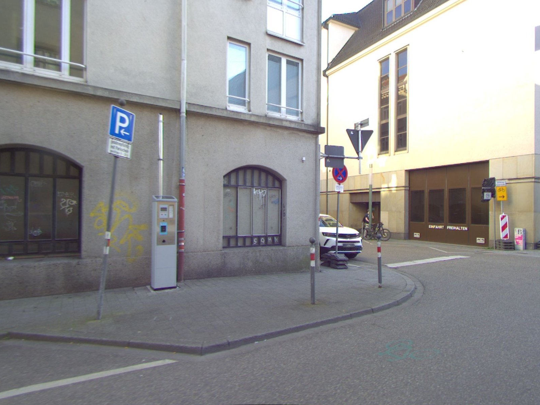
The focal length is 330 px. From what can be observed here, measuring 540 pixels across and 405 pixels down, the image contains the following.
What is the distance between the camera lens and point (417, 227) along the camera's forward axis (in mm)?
19818

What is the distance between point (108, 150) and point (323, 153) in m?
5.90

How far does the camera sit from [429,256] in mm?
11100

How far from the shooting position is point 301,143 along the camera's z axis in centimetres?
856

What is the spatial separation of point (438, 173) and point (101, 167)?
58.4 feet

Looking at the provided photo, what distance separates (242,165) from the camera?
7.87m

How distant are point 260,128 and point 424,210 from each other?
14957mm

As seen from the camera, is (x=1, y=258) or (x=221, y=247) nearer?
(x=1, y=258)

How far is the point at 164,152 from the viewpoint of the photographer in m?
6.75

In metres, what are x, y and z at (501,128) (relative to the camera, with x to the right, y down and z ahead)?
(10.73, -3.28, 15.43)

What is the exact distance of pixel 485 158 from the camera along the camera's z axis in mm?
15901

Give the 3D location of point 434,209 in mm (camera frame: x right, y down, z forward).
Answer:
(10894, 443, 22018)

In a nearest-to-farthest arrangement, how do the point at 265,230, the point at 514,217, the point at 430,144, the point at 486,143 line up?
the point at 265,230 < the point at 514,217 < the point at 486,143 < the point at 430,144

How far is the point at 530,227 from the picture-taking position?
14498 millimetres

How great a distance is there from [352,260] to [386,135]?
13215mm

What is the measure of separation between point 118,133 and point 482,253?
12000 millimetres

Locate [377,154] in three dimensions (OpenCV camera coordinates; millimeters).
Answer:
(7066, -3078, 22010)

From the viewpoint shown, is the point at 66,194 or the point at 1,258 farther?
the point at 66,194

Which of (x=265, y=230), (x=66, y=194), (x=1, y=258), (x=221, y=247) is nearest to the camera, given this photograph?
(x=1, y=258)

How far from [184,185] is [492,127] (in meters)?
15.5

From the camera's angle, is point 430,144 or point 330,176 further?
point 430,144

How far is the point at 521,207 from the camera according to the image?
14.7 m

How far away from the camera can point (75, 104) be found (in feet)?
19.6
